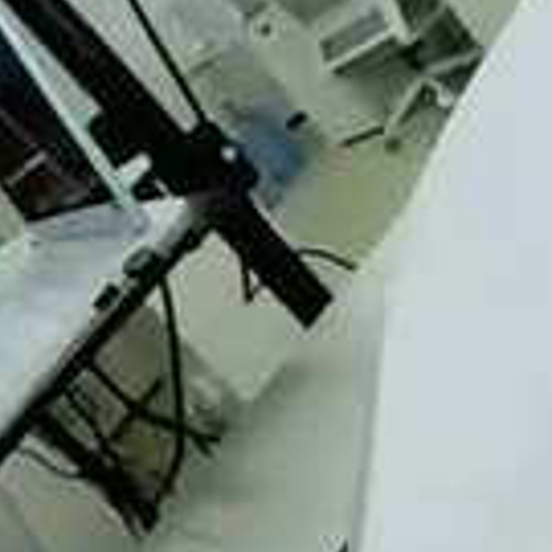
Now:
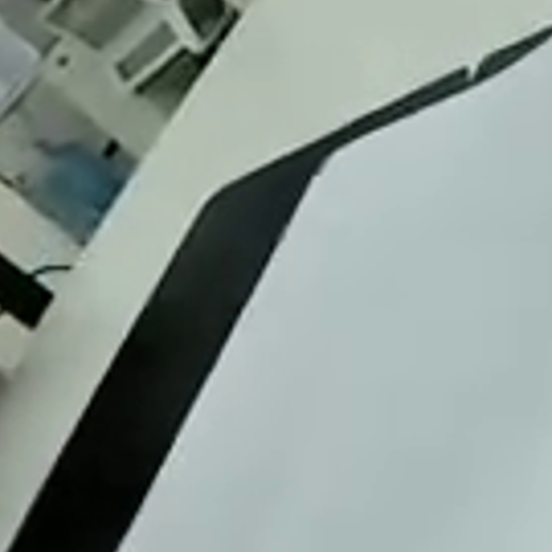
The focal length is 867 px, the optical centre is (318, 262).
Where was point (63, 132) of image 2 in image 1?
[251, 98]
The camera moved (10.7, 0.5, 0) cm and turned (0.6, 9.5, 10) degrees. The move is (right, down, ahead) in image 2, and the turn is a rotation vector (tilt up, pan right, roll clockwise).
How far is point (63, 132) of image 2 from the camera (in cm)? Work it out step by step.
In image 1: (251, 98)
Lens distortion: too large to triangulate
Depth by eye: about 412.6 cm
